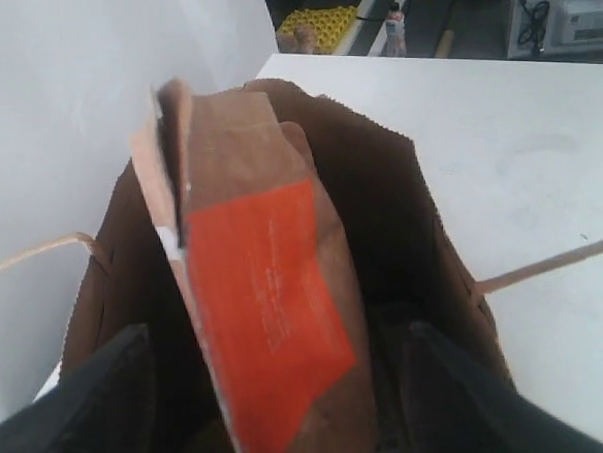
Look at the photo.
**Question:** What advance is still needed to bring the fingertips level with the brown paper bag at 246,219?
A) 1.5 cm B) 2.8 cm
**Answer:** B

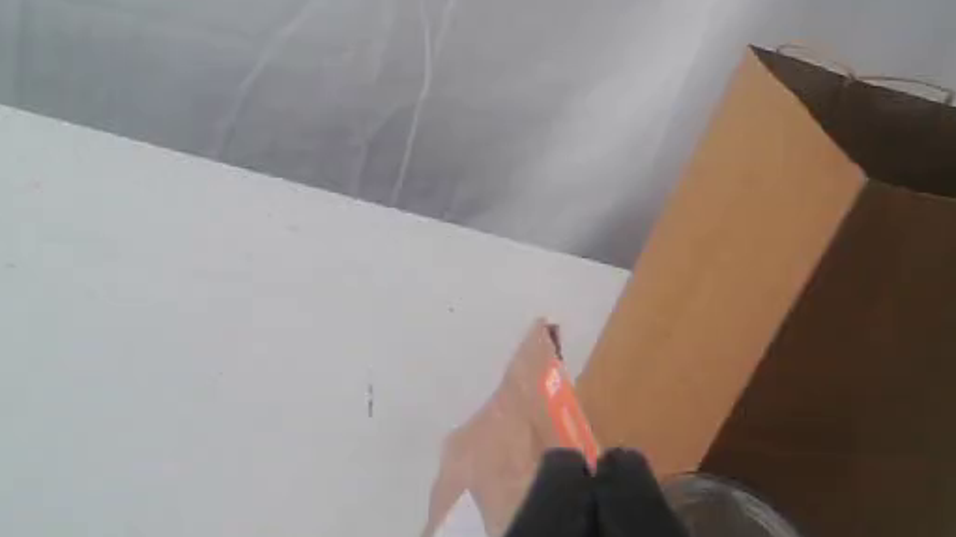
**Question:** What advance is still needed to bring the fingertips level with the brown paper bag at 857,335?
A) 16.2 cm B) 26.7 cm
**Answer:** B

